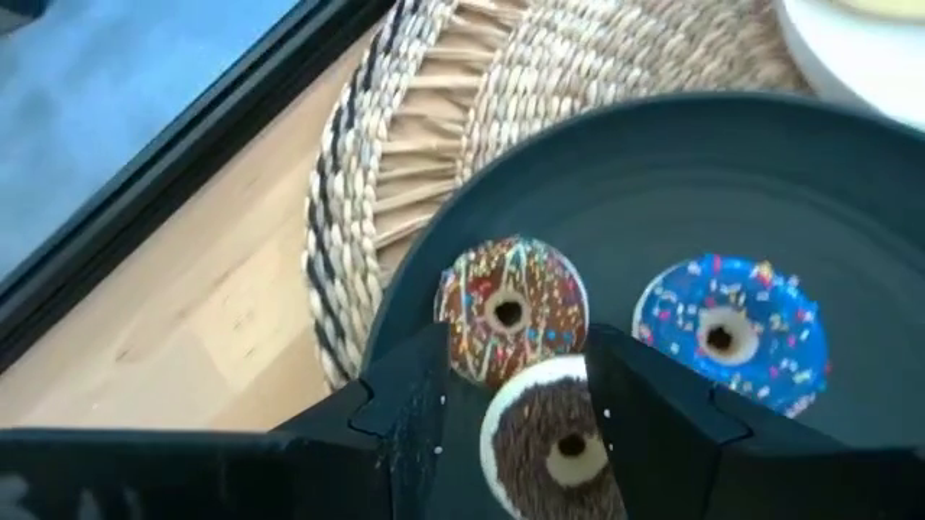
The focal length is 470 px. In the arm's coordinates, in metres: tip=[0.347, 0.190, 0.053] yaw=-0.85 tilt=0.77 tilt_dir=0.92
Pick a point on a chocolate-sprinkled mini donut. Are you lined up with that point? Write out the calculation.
Chocolate-sprinkled mini donut: at (509, 306)
Where the gripper would land if lowered straight down: (521, 370)
Offset right in the image ≈ -0.003 m
Offset up in the image ≈ 0.020 m
Image right, in the arm's axes = (cos(yaw), sin(yaw)) = (cos(-0.85), sin(-0.85)) = (0.660, -0.751)
Image up, in the arm's axes = (-sin(yaw), cos(yaw)) = (0.751, 0.660)
Move = offset right * image right + offset up * image up = -0.003 * (0.660, -0.751) + 0.020 * (0.751, 0.660) = (0.013, 0.015) m
New position = tip + move = (0.347, 0.190) + (0.013, 0.015) = (0.360, 0.205) m
Distance to move = sqrt(0.013^2 + 0.015^2) = 0.01985 m
Lined up (within 0.02 m)? 0.01985 < 0.02, so yes
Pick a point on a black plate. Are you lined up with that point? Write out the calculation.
Black plate: at (867, 188)
Where the gripper would land if lowered straight down: (521, 370)
Offset right in the image ≈ 0.105 m
Offset up in the image ≈ 0.049 m
Image right, in the arm's axes = (cos(yaw), sin(yaw)) = (cos(-0.85), sin(-0.85)) = (0.660, -0.751)
Image up, in the arm's axes = (-sin(yaw), cos(yaw)) = (0.751, 0.660)
Move = offset right * image right + offset up * image up = 0.105 * (0.660, -0.751) + 0.049 * (0.751, 0.660) = (0.106, -0.047) m
New position = tip + move = (0.347, 0.190) + (0.106, -0.047) = (0.453, 0.143) m
Distance to move = sqrt(0.106^2 + (-0.047)^2) = 0.116 m
Lined up (within 0.02 m)? 0.116 >= 0.02, so no
